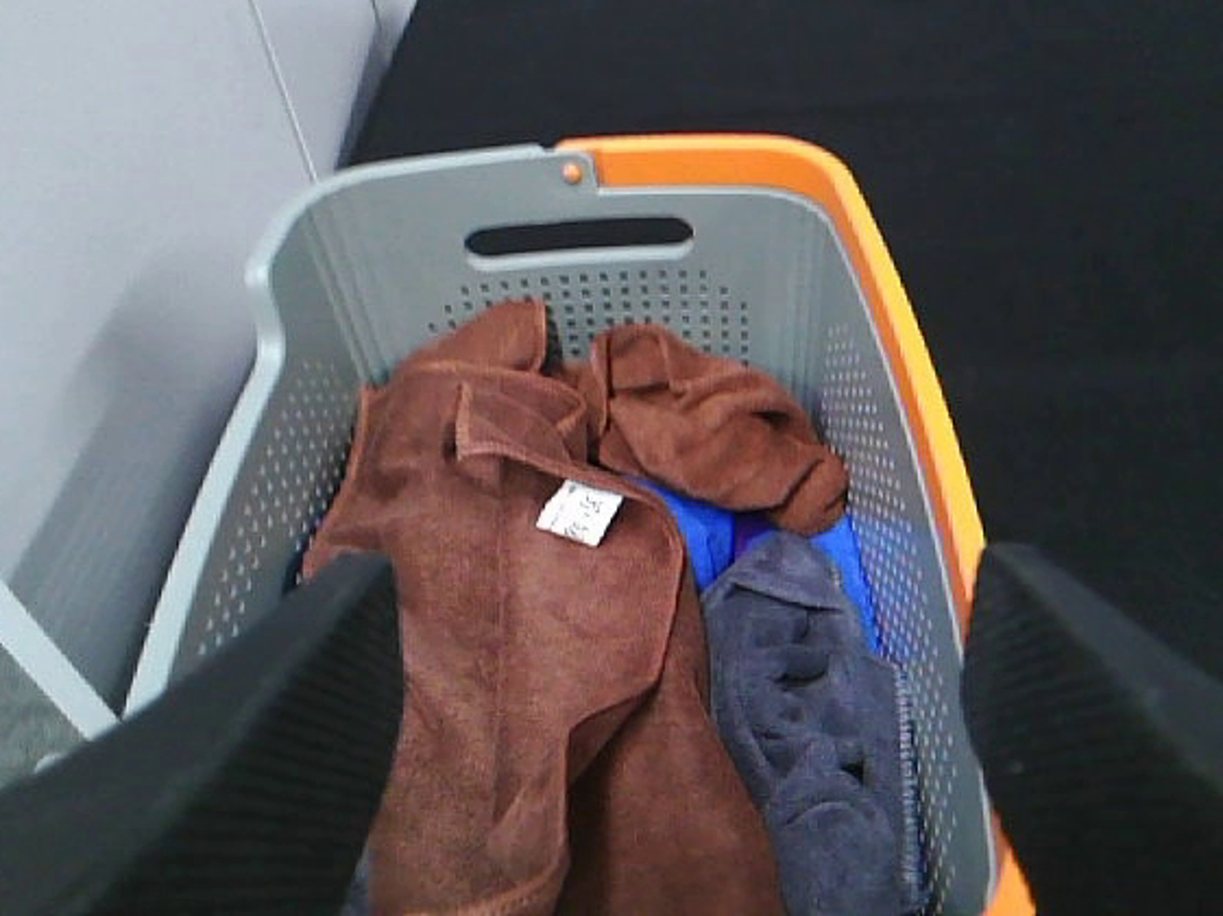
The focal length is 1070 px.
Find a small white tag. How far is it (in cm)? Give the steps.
Pixel: (578, 509)
Edge pixels: (548, 501), (612, 522)
Span in pixels = √((612 - 548)² + (522 - 501)²) = 67 px
Actual span ≈ 2.9 cm
Depth = focal length · actual span / span in pixels = 1070 · 2.9 / 67 = 46.3 cm
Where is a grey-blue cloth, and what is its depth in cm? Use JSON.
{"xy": [827, 720], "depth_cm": 41.2}
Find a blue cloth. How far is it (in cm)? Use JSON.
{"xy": [716, 528], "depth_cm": 51.3}
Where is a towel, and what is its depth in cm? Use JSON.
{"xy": [528, 633], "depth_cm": 41.2}
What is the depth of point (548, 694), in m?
0.379
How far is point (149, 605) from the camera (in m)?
0.613
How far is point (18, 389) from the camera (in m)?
0.514
